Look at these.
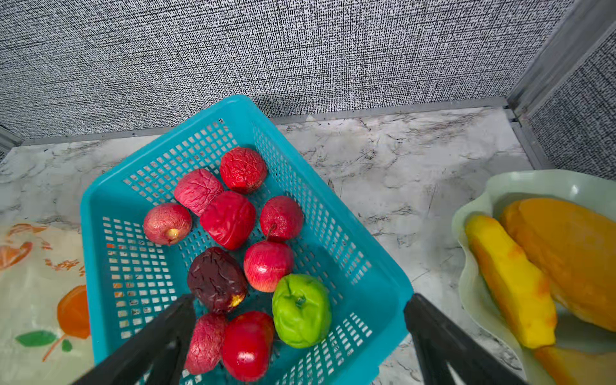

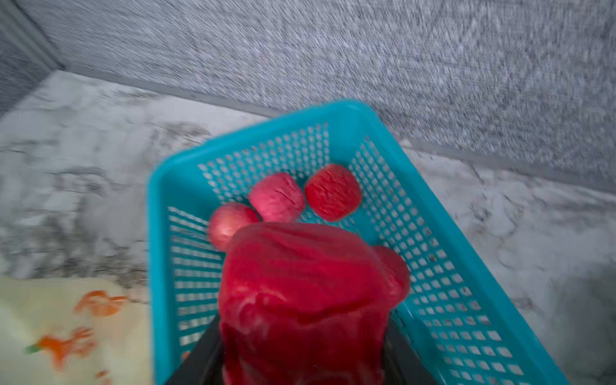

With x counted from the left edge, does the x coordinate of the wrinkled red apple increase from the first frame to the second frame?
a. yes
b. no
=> a. yes
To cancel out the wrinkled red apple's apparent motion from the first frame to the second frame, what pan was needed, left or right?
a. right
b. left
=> a. right
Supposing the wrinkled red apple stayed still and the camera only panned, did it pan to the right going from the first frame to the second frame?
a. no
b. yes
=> a. no
